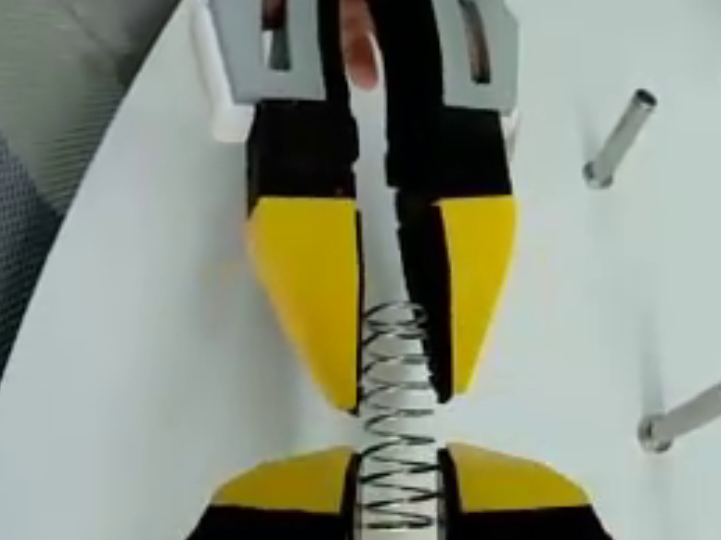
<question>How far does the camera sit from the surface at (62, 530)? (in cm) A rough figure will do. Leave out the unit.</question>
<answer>17</answer>
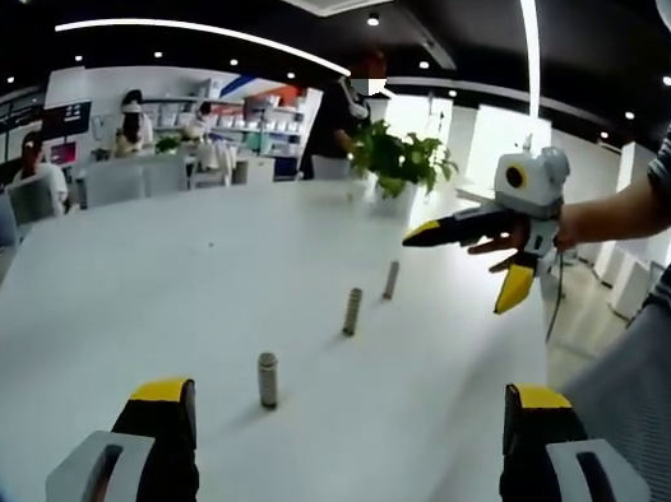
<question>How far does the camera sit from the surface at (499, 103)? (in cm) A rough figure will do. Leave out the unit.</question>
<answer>394</answer>
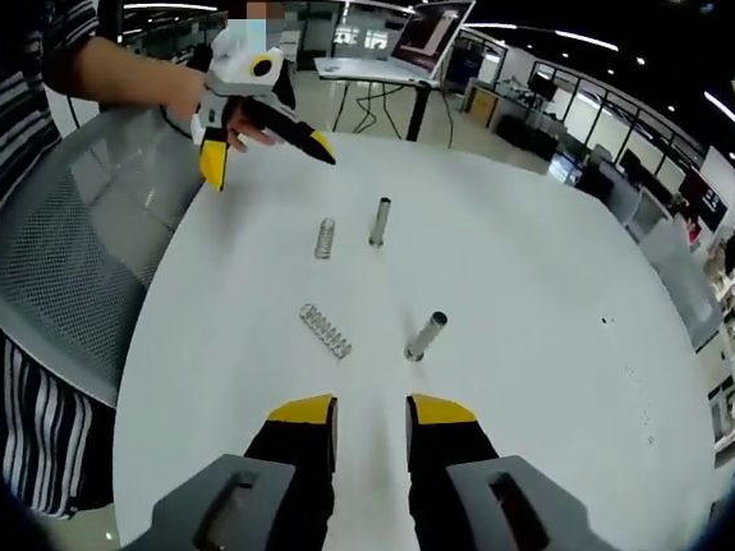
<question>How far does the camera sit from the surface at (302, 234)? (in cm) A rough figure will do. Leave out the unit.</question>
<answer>29</answer>
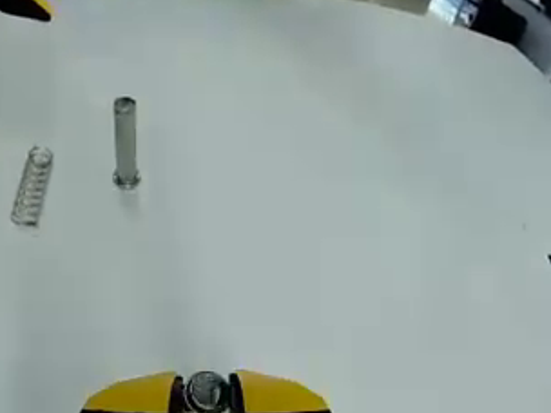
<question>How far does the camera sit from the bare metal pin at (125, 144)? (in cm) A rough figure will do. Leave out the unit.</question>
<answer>19</answer>
